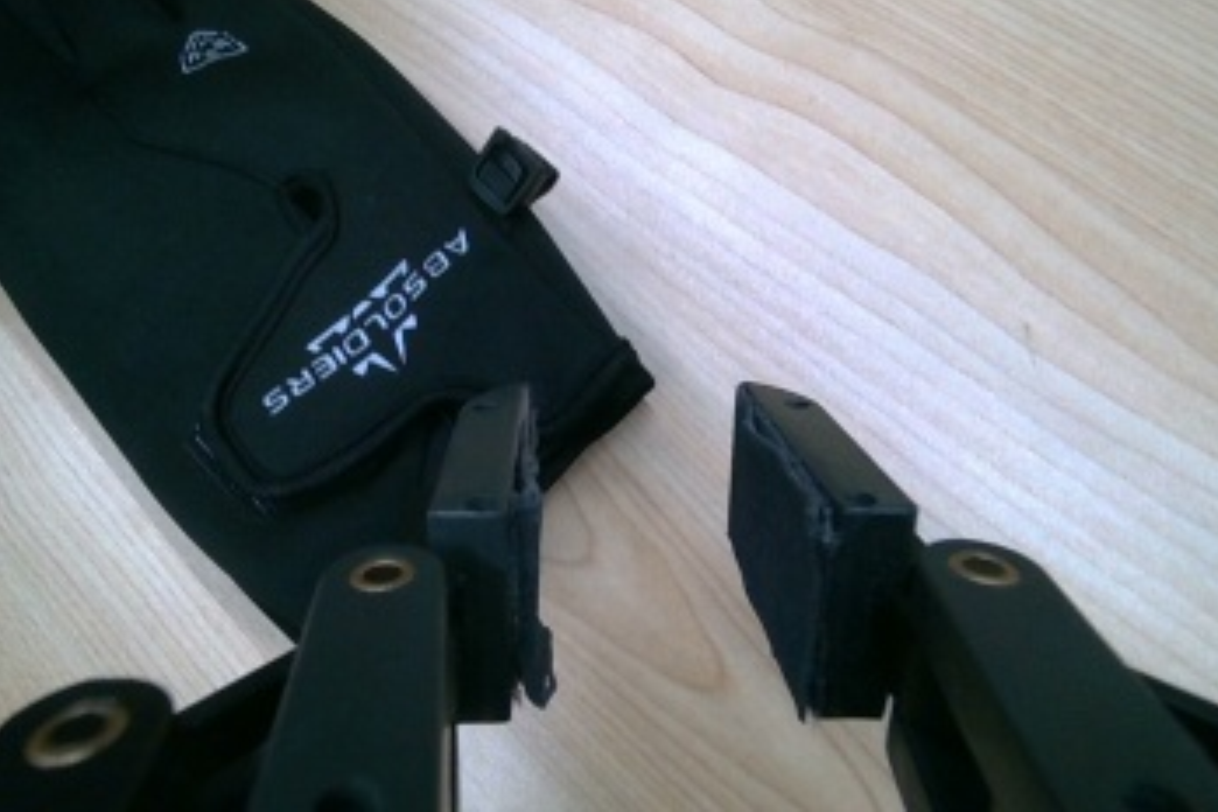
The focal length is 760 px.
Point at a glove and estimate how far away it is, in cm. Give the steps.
Pixel: (229, 271)
Endpoints: (68, 376), (425, 101)
Size in the image = √((425 − 68)² + (376 − 101)²) = 451 px
Real size ≈ 9.6 cm
Depth = focal length × real size / size in the image = 760 × 9.6 / 451 = 16.2 cm
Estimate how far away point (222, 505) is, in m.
0.146
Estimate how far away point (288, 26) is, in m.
0.177
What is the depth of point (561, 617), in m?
0.158
